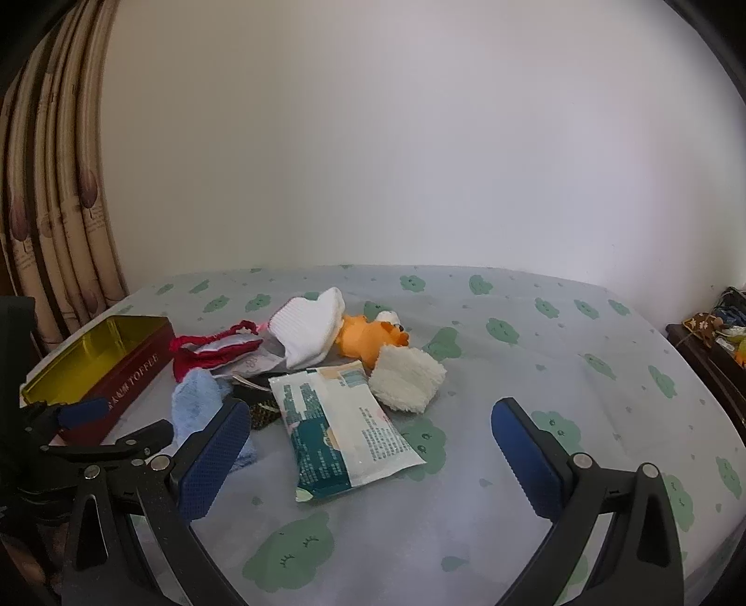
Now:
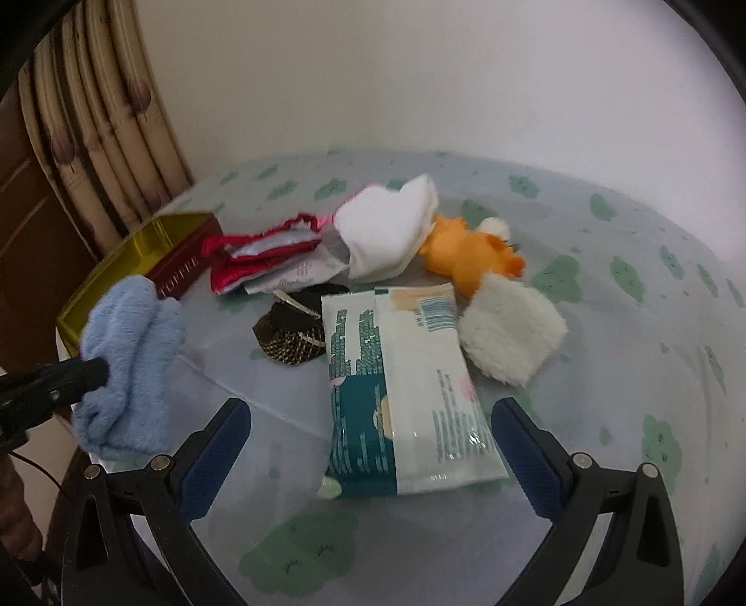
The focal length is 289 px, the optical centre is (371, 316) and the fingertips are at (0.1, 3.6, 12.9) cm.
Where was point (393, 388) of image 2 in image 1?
[333, 421]
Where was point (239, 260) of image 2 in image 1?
[201, 355]
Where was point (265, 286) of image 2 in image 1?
[222, 375]
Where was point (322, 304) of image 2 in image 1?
[270, 383]
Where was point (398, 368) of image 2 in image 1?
[334, 410]
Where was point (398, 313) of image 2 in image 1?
[326, 381]
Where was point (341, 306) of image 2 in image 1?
[285, 382]
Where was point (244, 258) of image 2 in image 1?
[205, 354]
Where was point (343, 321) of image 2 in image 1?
[289, 391]
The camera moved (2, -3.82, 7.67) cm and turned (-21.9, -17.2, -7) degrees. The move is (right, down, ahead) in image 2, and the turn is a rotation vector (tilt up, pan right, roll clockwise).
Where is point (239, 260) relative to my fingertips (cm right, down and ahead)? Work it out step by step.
Same point in image 1: (201, 355)
Lens distortion: too large to triangulate
Depth by eye ≈ 22.1 cm
Right of the camera ≈ -11.0 cm
Down from the camera ≈ -4.7 cm
Offset = (right, down, depth) - fingertips = (-11.0, -4.7, 22.1) - (0.1, 3.6, 12.9) = (-11.1, -8.3, 9.2) cm
Would the fingertips close on that exact spot? no
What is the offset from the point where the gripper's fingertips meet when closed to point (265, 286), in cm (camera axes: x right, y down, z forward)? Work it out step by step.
Same point in image 1: (222, 375)
Lens distortion: too large to triangulate
Depth by eye ≈ 20.9 cm
Right of the camera ≈ -8.1 cm
Down from the camera ≈ -2.3 cm
Offset = (right, down, depth) - fingertips = (-8.1, -2.3, 20.9) - (0.1, 3.6, 12.9) = (-8.2, -5.9, 8.0) cm
Would the fingertips close on that exact spot? no
